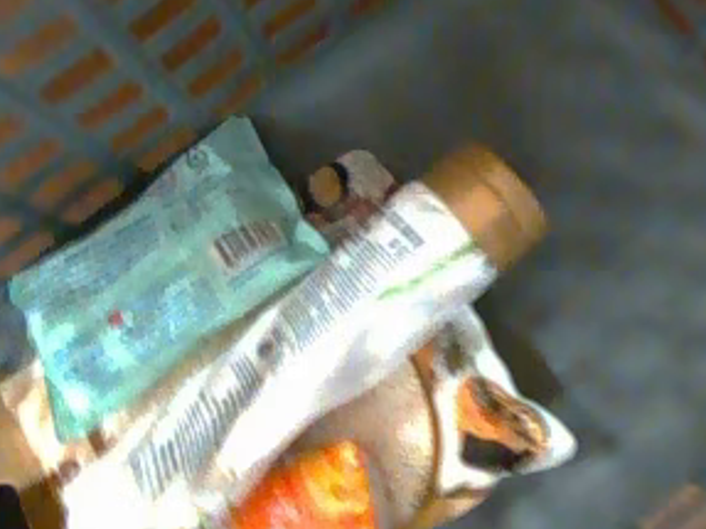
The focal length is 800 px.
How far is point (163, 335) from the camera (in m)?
0.299
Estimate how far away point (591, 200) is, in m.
0.338
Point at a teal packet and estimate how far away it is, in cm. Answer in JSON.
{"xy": [212, 242], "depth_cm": 30.4}
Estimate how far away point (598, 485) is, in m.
0.319
